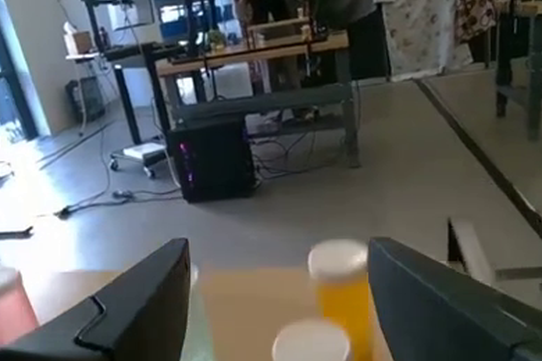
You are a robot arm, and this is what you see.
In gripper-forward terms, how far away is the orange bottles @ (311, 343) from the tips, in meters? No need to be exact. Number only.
0.03
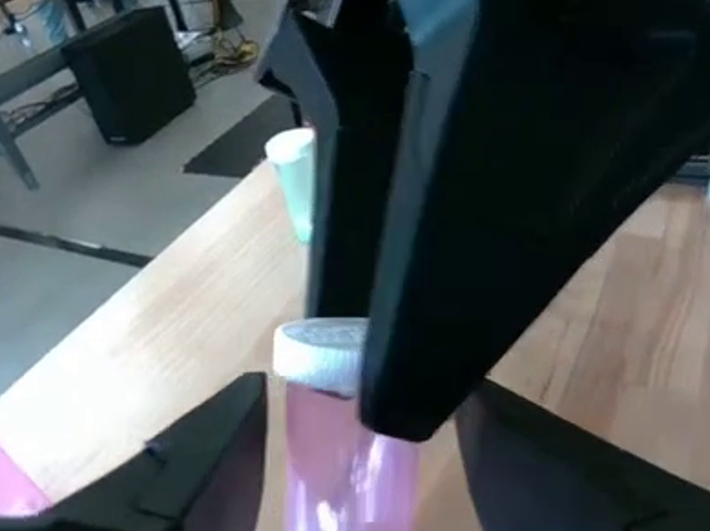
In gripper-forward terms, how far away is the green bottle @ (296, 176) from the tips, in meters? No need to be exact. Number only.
0.23
